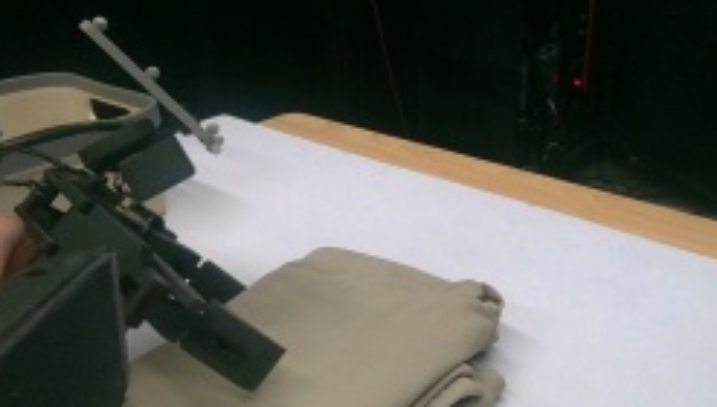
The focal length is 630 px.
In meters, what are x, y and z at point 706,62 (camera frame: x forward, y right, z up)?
(1.903, 1.053, 0.425)

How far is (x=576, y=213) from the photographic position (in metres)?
0.511

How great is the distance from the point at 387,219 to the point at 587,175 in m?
1.853

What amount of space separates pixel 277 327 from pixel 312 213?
169 millimetres

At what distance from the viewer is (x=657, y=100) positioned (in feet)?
6.708

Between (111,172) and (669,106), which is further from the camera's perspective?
(669,106)

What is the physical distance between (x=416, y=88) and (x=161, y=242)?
1798 millimetres

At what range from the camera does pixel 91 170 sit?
0.907 feet

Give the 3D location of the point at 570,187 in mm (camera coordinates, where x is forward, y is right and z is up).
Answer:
(562, 189, 14)

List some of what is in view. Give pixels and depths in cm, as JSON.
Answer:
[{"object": "cloth", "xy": [358, 385], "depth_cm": 27.7}]

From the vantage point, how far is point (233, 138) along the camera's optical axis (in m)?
0.666

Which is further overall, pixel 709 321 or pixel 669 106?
pixel 669 106

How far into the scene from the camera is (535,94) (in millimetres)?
1975

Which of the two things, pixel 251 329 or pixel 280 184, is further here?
pixel 280 184

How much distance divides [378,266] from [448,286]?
0.049 m

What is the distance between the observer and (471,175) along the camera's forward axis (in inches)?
23.30

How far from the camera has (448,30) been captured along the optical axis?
1.951m

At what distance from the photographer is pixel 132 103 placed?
1.683ft
